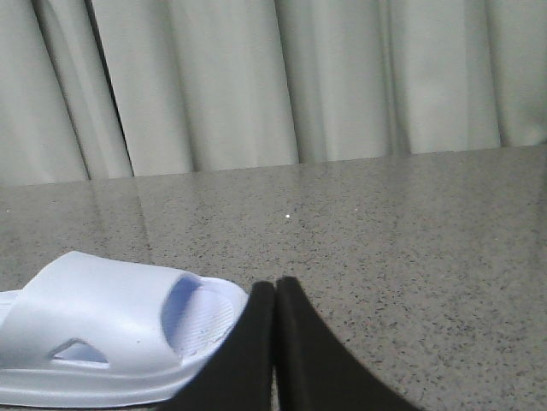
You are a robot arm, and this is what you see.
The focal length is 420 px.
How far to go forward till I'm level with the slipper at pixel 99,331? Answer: Approximately 8.5 cm.
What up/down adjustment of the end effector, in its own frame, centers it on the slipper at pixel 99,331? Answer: Down: 7.3 cm.
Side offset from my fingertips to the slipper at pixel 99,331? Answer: Left: 9.3 cm.
